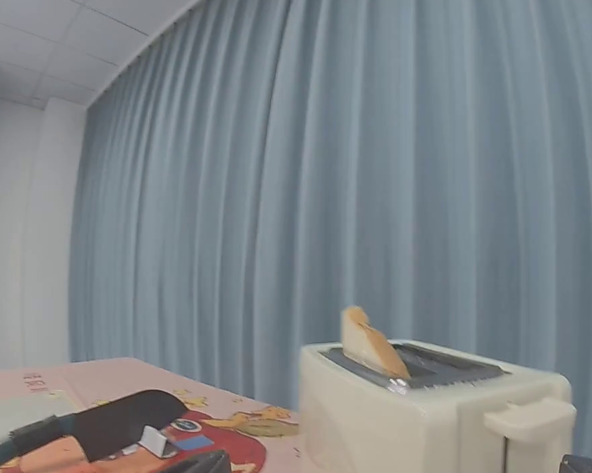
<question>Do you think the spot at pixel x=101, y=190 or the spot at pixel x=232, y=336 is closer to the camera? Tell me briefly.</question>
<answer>Closer: the spot at pixel x=232, y=336</answer>
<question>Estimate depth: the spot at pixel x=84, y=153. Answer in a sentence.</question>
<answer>The camera is 3.57 meters from the spot at pixel x=84, y=153.</answer>
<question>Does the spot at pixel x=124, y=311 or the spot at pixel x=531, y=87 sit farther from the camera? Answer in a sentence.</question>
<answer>The spot at pixel x=124, y=311 is further.</answer>
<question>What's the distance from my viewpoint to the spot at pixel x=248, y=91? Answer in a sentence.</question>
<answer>The depth is 1.64 meters.</answer>
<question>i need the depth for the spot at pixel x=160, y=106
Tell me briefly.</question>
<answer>2.30 meters.</answer>
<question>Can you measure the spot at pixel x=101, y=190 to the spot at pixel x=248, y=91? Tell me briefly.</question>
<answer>Around 1.94 meters, point to point.</answer>
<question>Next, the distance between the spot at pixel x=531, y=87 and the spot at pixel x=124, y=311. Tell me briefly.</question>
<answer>Close to 2.46 meters.</answer>
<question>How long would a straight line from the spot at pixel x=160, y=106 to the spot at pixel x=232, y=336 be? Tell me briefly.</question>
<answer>About 1.65 meters, straight-line.</answer>
